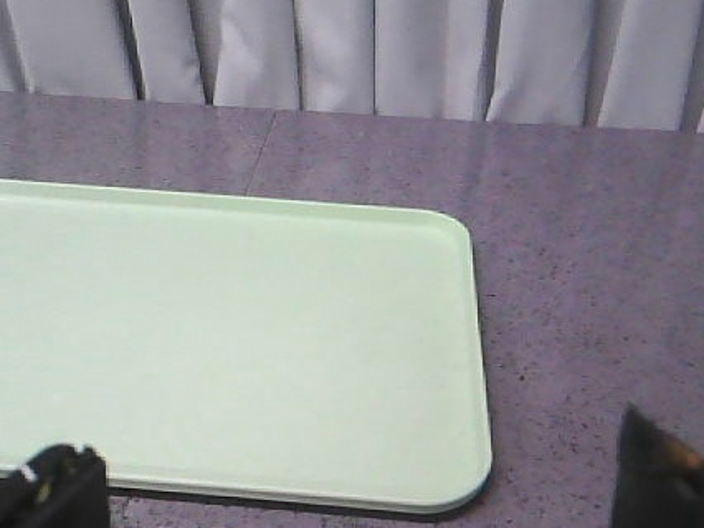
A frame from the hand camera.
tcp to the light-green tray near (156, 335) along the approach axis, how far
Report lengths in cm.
31.7 centimeters
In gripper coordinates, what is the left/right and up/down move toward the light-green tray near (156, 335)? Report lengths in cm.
left by 10.8 centimeters and down by 12.2 centimeters
